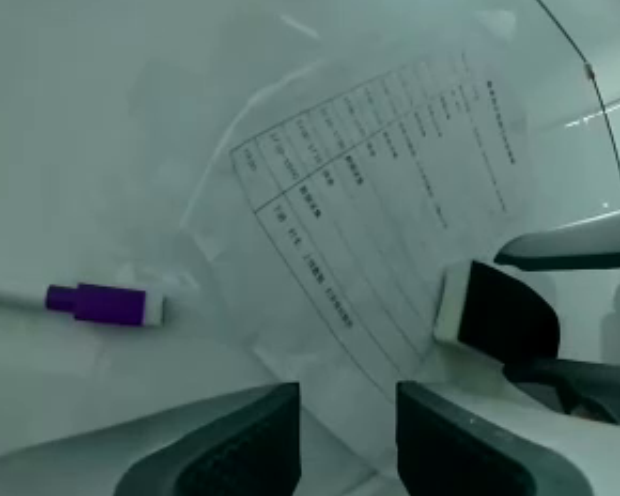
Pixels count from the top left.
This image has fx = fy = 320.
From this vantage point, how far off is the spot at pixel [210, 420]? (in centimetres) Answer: 8.4 centimetres
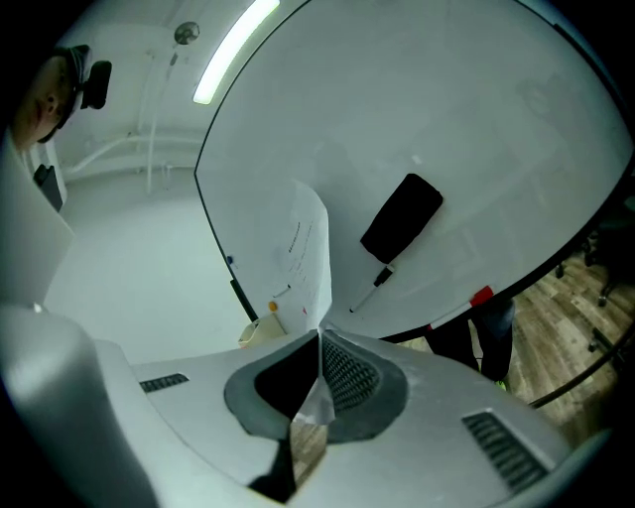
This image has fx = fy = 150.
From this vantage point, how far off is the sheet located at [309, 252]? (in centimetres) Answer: 27.4 centimetres
